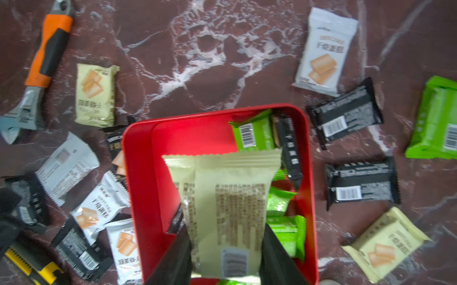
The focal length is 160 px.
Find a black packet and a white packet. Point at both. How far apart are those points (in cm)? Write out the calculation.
Black packet: at (351, 112), depth ≈ 18.7 cm
White packet: at (332, 30), depth ≈ 18.4 cm
Difference across the image ≈ 9.1 cm
Depth difference = 18.7 − 18.4 = 0.3 cm
Distance = √(difference across the image² + depth difference²) = √(9.1² + 0.3²) = 9.1 cm
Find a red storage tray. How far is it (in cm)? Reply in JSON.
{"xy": [199, 134], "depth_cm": 21.3}
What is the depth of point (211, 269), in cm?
8.2
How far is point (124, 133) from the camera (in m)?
0.162
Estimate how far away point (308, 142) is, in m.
0.150
